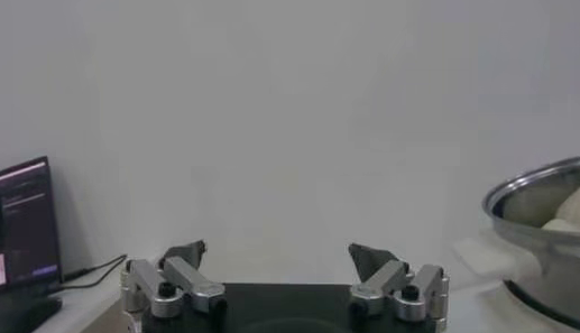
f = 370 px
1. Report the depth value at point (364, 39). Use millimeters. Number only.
656
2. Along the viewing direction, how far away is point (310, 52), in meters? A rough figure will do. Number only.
0.67
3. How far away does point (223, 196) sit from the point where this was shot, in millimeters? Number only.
704
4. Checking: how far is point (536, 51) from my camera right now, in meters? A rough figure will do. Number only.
0.63
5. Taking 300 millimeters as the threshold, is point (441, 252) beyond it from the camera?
yes
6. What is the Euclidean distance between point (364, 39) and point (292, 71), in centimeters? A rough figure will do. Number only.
14
